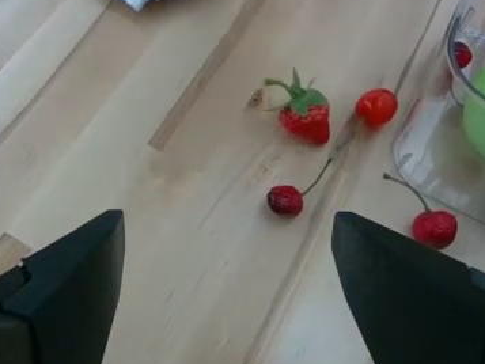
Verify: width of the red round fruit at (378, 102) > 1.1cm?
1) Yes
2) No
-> 1) Yes
